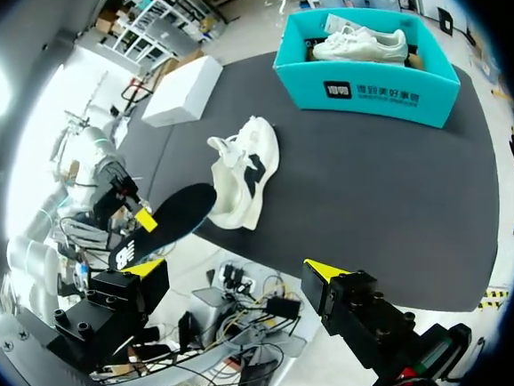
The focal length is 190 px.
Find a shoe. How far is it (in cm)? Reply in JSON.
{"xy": [244, 169], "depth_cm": 39.3}
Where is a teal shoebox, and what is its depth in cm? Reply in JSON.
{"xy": [368, 86], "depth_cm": 25.4}
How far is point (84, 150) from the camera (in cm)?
35.3
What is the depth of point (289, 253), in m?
0.385
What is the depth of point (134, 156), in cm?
99.1
